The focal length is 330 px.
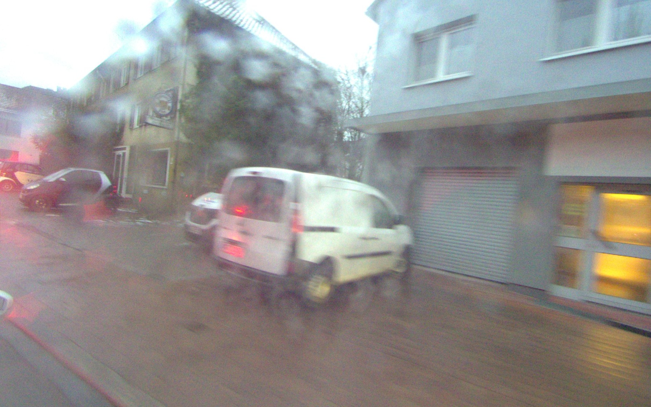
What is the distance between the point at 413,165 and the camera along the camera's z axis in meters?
7.97

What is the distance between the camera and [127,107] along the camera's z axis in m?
18.0

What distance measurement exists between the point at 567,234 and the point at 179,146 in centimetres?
1261

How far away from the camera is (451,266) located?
760 cm

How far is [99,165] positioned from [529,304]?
1939 cm

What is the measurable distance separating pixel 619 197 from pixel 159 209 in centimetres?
1443

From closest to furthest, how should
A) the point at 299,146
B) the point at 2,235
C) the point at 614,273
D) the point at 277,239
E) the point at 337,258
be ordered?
the point at 277,239 < the point at 337,258 < the point at 614,273 < the point at 2,235 < the point at 299,146

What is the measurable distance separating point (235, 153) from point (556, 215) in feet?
38.6

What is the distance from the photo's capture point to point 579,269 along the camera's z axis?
587 cm

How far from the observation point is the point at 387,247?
5.91 meters

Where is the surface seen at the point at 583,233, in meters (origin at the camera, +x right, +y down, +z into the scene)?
(4.51, 0.36, 5.87)

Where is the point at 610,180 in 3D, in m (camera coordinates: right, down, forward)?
(4.65, -0.50, 5.48)

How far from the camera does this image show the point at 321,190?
176 inches

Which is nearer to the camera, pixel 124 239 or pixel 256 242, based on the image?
pixel 256 242

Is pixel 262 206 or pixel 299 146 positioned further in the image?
pixel 299 146

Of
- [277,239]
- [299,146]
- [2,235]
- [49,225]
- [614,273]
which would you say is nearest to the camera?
[277,239]

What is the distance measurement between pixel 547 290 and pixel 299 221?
190 inches

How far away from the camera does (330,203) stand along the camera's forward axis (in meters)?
4.57

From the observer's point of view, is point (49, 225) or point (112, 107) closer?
point (49, 225)

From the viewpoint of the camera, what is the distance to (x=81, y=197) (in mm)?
11503

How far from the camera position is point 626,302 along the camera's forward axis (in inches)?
214

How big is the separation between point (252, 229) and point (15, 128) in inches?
1594

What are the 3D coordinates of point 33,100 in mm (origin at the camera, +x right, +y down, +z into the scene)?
(-29866, -10918, 33992)
